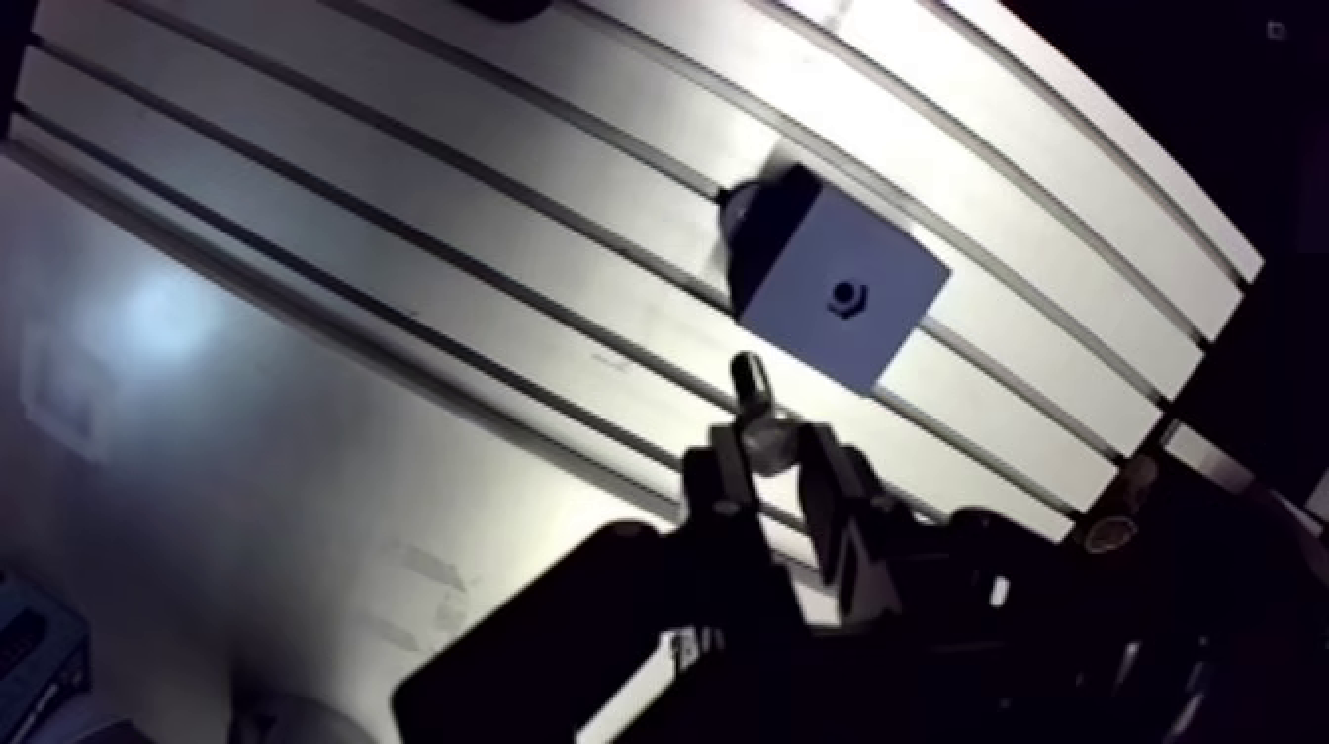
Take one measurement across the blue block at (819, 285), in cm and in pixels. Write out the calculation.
Actual size ≈ 7.4 cm
Edges: (781, 346), (868, 209)
Size in pixels = √((868 − 781)² + (346 − 209)²) = 162 px
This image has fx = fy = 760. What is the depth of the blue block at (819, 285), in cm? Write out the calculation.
Distance from the camera = focal length × actual size ÷ size in pixels = 760 × 7.4 ÷ 162 = 34.7 cm
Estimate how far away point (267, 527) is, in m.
0.476
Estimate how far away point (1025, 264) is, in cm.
38.9
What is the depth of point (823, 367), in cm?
34.6
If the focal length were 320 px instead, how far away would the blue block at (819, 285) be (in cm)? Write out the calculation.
Distance from the camera = focal length × actual size ÷ size in pixels = 320 × 7.4 ÷ 162 = 14.6 cm
